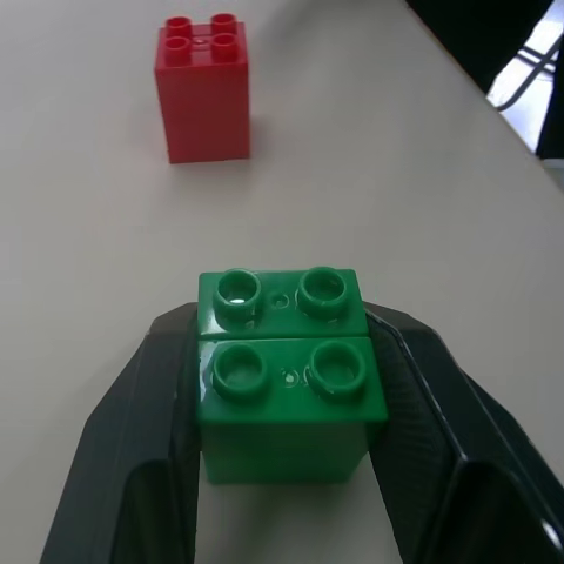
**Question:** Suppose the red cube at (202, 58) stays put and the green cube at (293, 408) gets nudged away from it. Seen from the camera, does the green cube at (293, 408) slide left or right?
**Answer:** right

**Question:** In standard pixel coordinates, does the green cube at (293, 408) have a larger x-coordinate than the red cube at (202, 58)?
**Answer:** yes

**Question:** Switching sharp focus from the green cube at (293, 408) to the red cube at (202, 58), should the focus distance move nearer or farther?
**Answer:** farther

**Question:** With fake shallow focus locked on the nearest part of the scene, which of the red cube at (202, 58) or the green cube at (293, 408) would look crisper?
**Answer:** the green cube

